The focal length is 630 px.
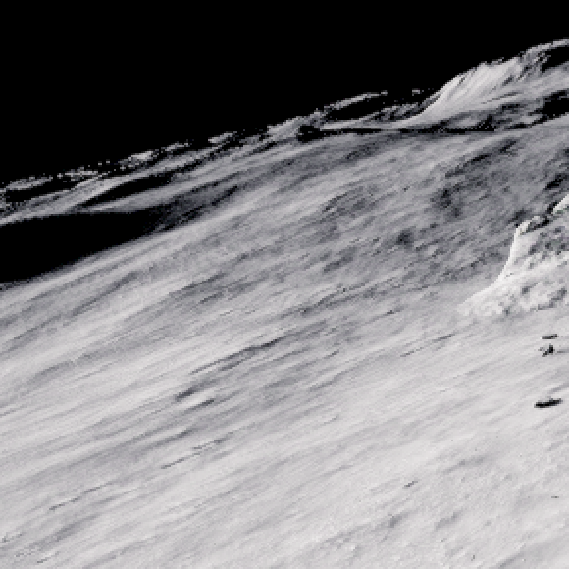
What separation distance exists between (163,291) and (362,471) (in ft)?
204

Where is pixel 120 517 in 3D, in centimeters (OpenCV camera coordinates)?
(-362, 525, 1734)

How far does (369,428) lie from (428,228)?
4879 centimetres

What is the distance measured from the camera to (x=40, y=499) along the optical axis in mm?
21850

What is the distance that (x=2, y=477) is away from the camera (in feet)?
86.8

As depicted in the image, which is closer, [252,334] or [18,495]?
[18,495]

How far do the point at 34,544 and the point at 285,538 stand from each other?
806 centimetres

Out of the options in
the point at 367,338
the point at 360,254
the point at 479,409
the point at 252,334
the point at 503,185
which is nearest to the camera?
the point at 479,409

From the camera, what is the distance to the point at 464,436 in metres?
14.1

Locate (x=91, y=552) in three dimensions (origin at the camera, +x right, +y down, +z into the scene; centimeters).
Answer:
(-377, 533, 1553)

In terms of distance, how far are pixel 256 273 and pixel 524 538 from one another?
58929 mm

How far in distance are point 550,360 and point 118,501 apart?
40.3 feet

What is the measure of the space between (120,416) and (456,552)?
23281 millimetres

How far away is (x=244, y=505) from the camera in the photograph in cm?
1492

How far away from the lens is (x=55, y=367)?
54860 mm

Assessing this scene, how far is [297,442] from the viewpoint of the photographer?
1851 cm

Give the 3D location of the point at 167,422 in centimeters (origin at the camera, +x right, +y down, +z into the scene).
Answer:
(-413, 497, 2686)

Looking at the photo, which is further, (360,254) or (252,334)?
(360,254)

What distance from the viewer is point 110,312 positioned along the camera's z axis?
73305 millimetres

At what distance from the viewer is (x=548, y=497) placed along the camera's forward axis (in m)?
9.78

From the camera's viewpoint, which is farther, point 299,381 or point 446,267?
point 446,267

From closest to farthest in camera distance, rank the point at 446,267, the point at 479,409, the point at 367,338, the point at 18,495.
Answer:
the point at 479,409 < the point at 18,495 < the point at 367,338 < the point at 446,267

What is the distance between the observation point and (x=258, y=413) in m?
23.8
